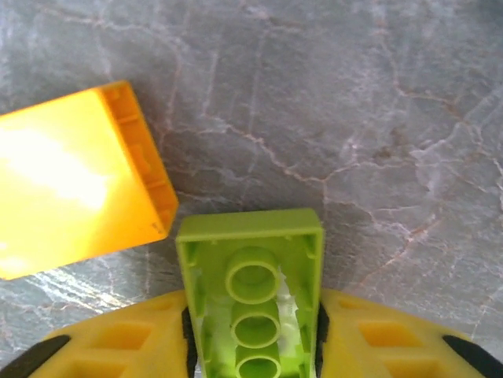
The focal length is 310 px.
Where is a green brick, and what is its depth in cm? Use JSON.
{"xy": [250, 264], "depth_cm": 7.0}
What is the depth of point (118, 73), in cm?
6.4
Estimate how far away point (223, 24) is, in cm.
6.2
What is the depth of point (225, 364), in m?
0.090
